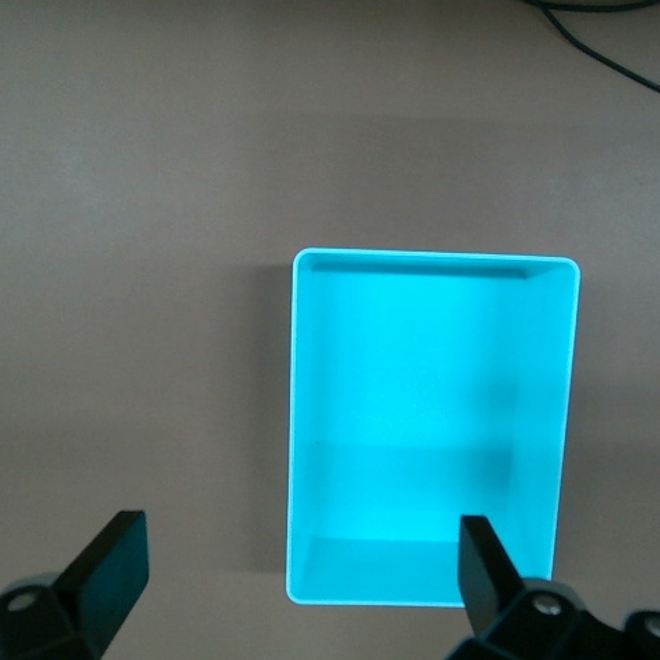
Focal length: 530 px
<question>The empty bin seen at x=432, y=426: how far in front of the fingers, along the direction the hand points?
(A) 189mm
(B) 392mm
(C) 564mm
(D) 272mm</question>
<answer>(B)</answer>
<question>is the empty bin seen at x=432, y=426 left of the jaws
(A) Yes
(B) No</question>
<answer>(B)</answer>
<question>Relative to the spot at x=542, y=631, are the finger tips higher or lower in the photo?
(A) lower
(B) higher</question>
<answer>(B)</answer>
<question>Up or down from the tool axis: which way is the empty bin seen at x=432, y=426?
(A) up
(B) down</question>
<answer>(B)</answer>
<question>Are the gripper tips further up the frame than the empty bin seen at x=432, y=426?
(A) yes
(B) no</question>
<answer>(B)</answer>
